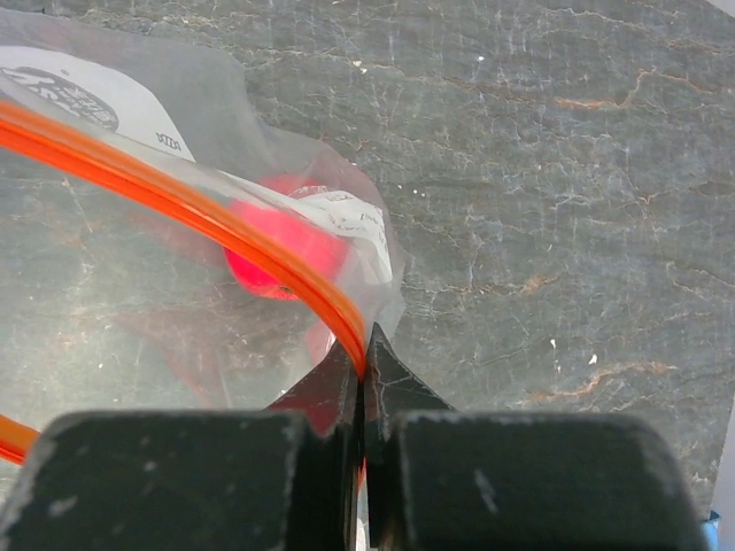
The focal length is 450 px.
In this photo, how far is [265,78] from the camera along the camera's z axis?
335 mm

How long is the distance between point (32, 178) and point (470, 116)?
1.080 ft

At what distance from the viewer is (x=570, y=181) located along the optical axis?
16.02 inches

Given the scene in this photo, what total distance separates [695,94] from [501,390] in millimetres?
359

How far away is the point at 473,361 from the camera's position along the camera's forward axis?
0.381m

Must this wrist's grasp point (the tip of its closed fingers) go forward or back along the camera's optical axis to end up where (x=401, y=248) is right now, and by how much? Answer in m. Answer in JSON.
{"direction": "forward", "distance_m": 0.214}

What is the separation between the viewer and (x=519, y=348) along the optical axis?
15.47 inches

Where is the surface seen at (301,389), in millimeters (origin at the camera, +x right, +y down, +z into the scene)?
(-13, 23, 90)

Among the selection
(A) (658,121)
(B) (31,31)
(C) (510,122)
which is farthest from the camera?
(A) (658,121)

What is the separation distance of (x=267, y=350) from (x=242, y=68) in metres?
0.211

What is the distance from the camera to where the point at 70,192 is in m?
0.300

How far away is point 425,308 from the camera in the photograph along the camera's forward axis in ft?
1.211

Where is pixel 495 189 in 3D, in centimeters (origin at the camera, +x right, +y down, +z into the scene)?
(11.1, -7.5, 38.6)

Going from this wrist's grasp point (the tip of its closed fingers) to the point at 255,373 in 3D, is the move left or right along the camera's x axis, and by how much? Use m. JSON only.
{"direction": "left", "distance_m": 0.081}

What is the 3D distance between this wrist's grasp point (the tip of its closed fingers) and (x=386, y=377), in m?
0.053

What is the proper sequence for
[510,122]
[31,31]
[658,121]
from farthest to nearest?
[658,121]
[510,122]
[31,31]

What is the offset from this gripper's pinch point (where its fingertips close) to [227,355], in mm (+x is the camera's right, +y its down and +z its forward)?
(-100, 41, 178)

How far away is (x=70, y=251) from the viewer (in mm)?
300

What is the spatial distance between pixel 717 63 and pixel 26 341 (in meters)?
0.658

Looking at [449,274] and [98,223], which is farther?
[449,274]

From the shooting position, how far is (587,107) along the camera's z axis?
412 mm

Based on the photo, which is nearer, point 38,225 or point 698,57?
point 38,225

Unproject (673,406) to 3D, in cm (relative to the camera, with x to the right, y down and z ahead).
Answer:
(30.3, 12.9, 43.9)

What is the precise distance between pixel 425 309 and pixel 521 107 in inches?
7.83

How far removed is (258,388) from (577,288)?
292 millimetres

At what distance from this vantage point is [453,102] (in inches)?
14.80
